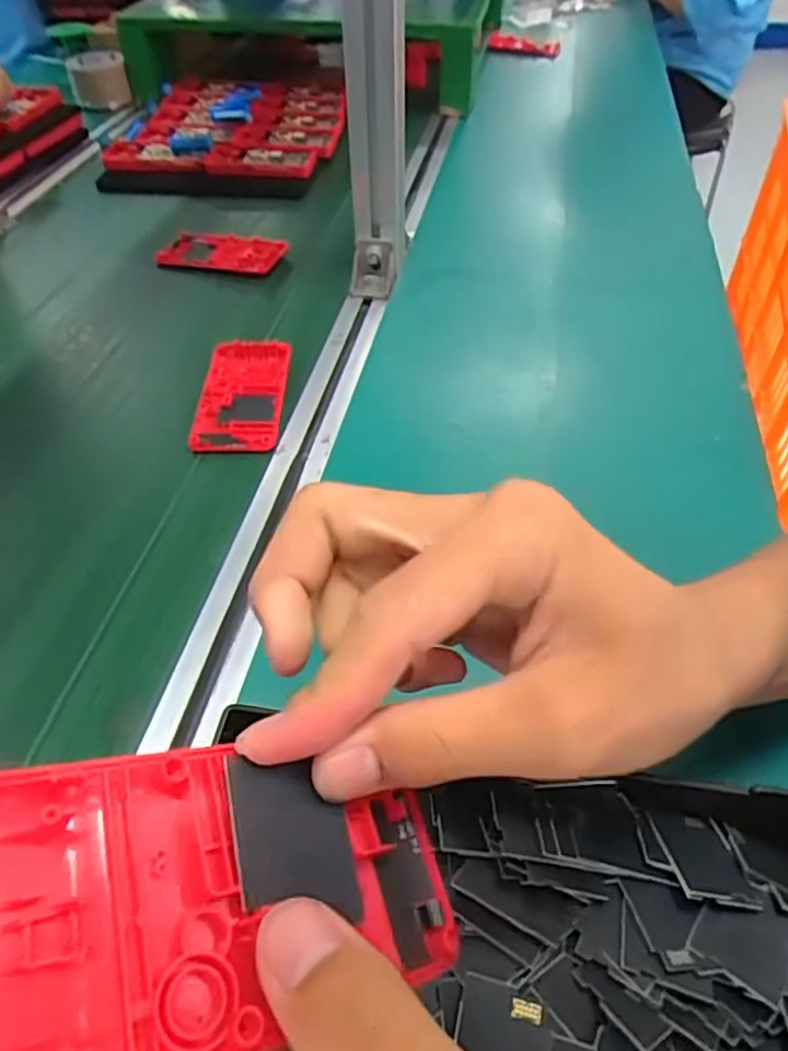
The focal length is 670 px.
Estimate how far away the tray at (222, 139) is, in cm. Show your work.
Edge pixels: (110, 141), (339, 145)
Actual size: about 29.7 cm
Apparent size = sqrt((339 - 110)^2 + (145 - 141)^2) = 229 px
Distance = focal length * actual size / apparent size = 670 * 29.7 / 229 = 86.9 cm
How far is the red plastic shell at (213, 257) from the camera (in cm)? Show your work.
Edge pixels: (159, 250), (282, 260)
Actual size: about 12.1 cm
Apparent size = sqrt((282 - 159)^2 + (260 - 250)^2) = 123 px
Distance = focal length * actual size / apparent size = 670 * 12.1 / 123 = 65.9 cm
